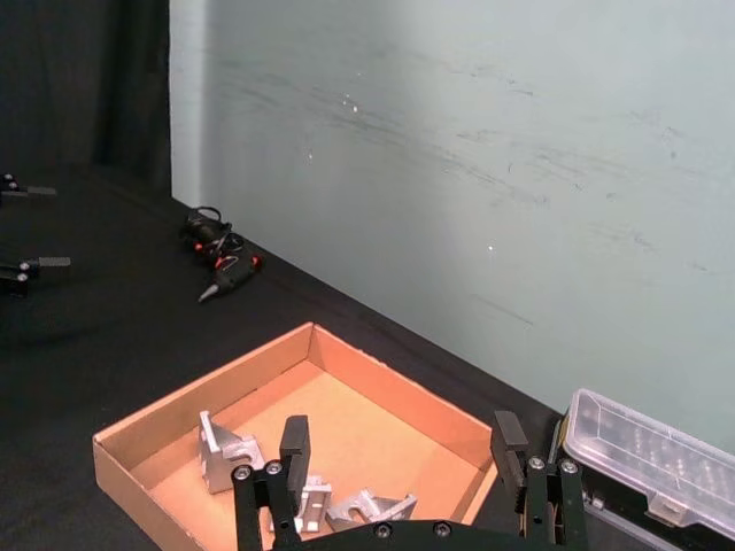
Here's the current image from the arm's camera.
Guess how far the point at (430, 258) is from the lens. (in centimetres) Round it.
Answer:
79 cm
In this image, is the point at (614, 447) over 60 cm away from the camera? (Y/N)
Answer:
N
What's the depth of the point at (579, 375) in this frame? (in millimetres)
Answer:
696 mm
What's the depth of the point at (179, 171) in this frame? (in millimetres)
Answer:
1060 mm
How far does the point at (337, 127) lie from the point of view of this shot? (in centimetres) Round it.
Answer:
84 cm
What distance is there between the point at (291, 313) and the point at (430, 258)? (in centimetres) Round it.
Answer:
36 cm
